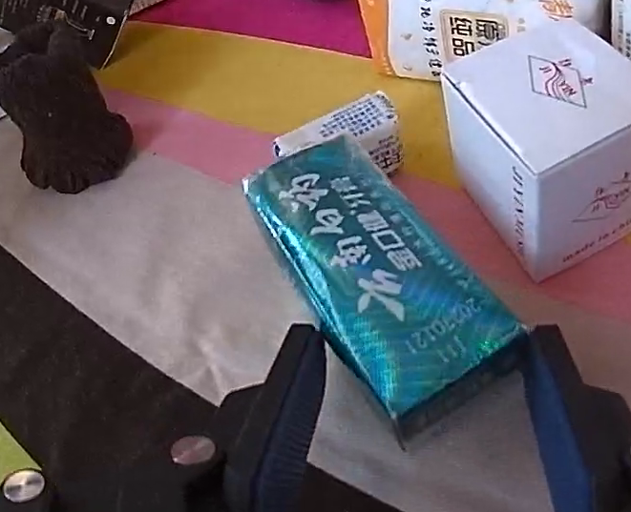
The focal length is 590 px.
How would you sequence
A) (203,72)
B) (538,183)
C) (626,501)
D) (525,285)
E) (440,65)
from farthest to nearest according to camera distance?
1. (203,72)
2. (440,65)
3. (525,285)
4. (538,183)
5. (626,501)

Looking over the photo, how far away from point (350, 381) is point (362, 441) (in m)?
0.014

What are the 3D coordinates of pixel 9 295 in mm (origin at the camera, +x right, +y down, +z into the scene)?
(-103, 15, 177)

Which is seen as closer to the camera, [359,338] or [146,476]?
[146,476]

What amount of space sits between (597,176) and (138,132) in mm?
159

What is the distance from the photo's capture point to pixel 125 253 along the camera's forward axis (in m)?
0.172

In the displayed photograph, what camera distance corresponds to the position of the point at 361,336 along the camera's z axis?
11.2 centimetres

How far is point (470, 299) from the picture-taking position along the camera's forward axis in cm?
11.1

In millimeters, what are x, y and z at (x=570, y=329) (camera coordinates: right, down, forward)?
(55, 17, 120)

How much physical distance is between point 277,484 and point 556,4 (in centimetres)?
12.4

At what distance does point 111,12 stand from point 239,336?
151 mm

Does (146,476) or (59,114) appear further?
(59,114)

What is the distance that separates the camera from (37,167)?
7.54 inches

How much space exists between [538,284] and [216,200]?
3.74 inches

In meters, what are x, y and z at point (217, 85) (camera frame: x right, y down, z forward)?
(-0.037, -0.061, 0.207)

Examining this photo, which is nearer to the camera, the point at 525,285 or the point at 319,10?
the point at 525,285

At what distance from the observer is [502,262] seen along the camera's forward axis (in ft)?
0.439

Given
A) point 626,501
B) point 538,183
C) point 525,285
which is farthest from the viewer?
point 525,285

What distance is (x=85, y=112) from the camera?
181mm

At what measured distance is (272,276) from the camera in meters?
0.151

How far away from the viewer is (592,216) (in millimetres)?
114

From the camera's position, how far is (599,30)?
0.425 ft

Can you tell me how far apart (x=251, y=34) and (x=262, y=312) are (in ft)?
0.410
